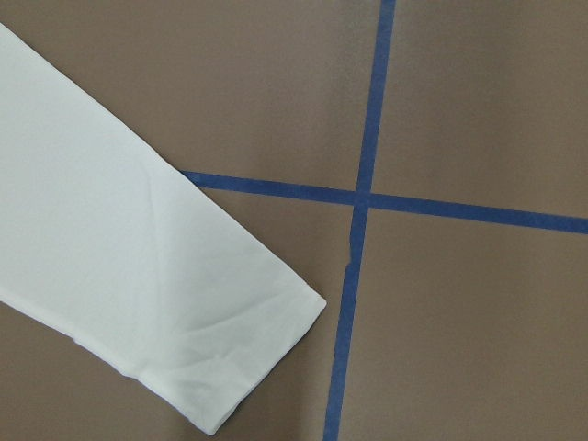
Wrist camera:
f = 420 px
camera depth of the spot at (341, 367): 29cm.
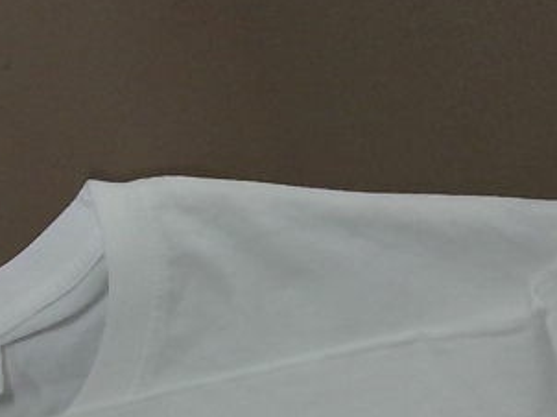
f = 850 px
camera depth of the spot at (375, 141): 32cm.
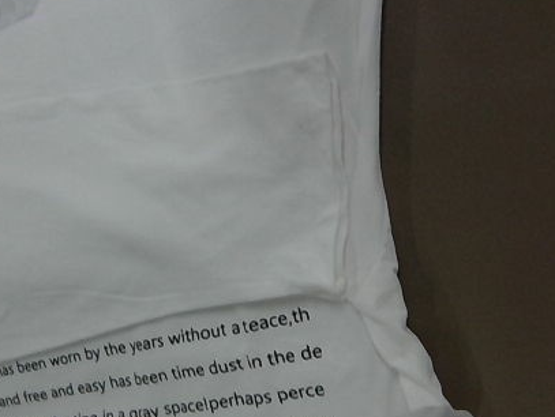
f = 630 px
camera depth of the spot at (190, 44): 38cm.
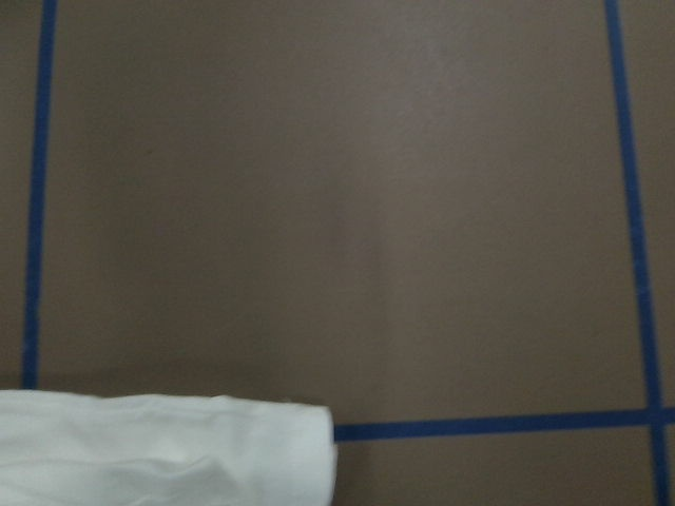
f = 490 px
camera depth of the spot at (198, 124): 33cm.
